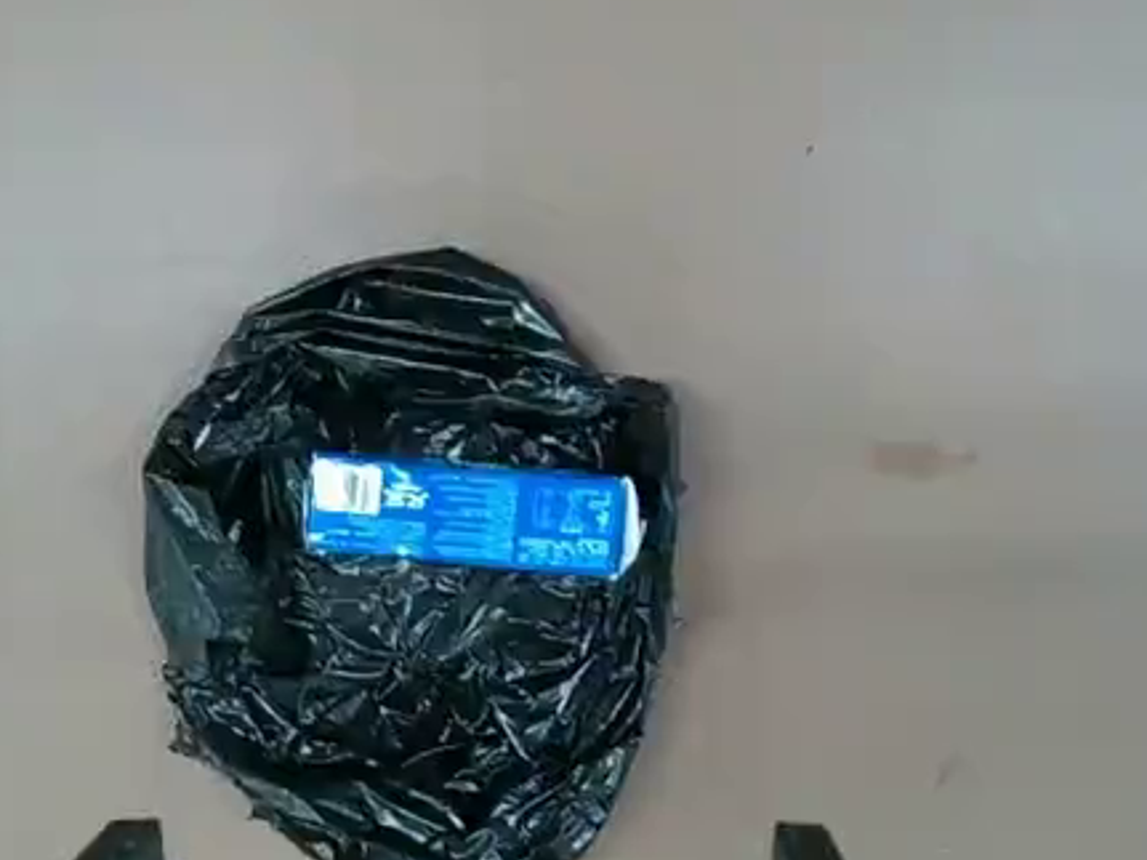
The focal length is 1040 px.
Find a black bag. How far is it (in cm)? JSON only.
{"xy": [432, 722], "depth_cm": 65.5}
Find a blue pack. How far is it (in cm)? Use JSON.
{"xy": [421, 509], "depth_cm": 57.1}
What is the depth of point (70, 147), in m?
0.604
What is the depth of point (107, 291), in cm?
61.9
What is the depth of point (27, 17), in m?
0.591
